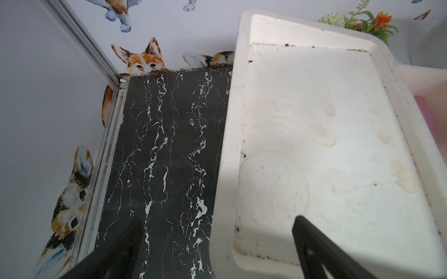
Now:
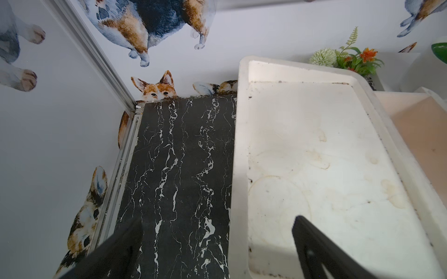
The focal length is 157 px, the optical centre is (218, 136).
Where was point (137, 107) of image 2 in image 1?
[122, 80]
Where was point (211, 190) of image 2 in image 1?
[204, 170]
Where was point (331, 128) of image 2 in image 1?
[339, 102]
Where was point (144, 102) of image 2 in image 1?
[130, 75]
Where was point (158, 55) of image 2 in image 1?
[140, 17]
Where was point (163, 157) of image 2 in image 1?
[151, 136]
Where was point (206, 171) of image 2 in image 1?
[198, 151]
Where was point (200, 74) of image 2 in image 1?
[190, 42]
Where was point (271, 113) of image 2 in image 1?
[271, 84]
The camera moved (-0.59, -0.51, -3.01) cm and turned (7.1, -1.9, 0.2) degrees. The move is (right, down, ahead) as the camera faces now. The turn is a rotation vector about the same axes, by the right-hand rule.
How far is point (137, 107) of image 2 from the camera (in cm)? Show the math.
Same point in image 1: (122, 80)
Lens distortion: small
Corrected for the turn = (122, 80) rotated by (-7.1, 1.9, -0.2) degrees = (132, 102)
Parallax in x = 132 − 137 = -5 px, too small to triangulate
Depth ≈ 61.4 cm
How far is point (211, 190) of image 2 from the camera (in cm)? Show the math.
Same point in image 1: (204, 170)
Lens distortion: small
Corrected for the turn = (204, 170) rotated by (-7.1, 1.9, -0.2) degrees = (209, 191)
Parallax in x = 209 − 211 = -2 px, too small to triangulate
Depth ≈ 41.5 cm
